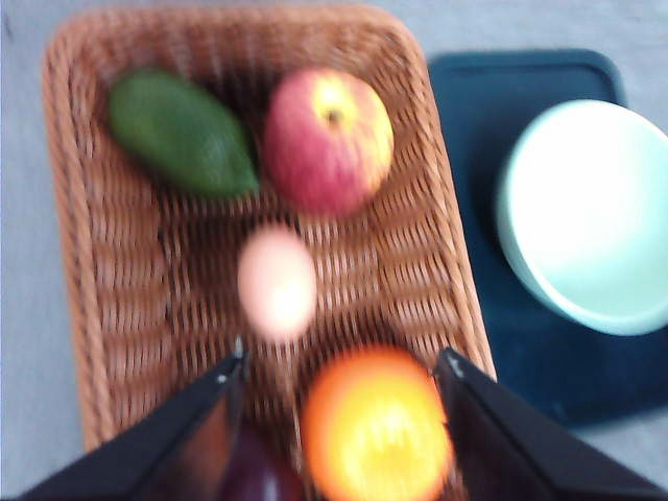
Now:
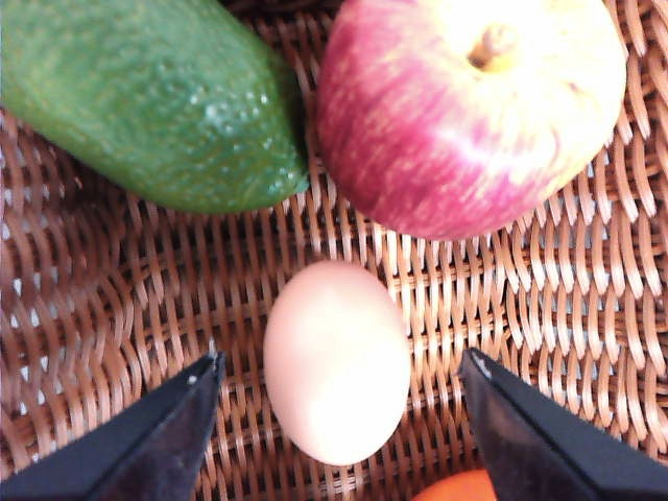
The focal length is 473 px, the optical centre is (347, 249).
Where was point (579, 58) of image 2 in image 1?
[369, 121]
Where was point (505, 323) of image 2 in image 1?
[379, 280]
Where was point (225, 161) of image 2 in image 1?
[221, 167]
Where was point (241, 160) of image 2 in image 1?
[229, 168]
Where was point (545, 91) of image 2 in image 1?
[354, 133]
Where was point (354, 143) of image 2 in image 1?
[278, 157]
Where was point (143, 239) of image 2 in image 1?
[168, 226]
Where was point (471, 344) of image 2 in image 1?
[359, 292]
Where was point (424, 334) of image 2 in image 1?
[331, 286]
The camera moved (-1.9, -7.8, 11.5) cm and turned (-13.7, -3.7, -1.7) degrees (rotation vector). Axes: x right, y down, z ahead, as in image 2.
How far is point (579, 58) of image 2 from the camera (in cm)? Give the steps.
Same point in image 1: (369, 121)
Lens distortion: small
Corrected for the turn = (369, 121) rotated by (13.7, 3.7, 1.7) degrees = (410, -11)
Shift in x = 410 - 579 = -169 px
Pixels from centre = 410 - 347 = 63 px
Depth = (focal length · move right - pixels from centre · move ahead) / shift = (473 · (-1.9) - 63 · 11.5) / (-169) = (-898.7 - 724.5) / (-169) = -1623.2 / (-169) = 9.6 cm
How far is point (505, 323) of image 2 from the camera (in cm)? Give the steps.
Same point in image 1: (379, 280)
Lens distortion: small
Corrected for the turn = (379, 280) rotated by (13.7, 3.7, 1.7) degrees = (411, 167)
Shift in y = 167 - 323 = -156 px
Pixels from centre = 167 - 249 = -82 px
Depth = (focal length · move down - pixels from centre · move ahead) / shift = (473 · (-7.8) - (-82) · 11.5) / (-156) = (-3689.4 - (-943)) / (-156) = -2746.4 / (-156) = 17.6 cm
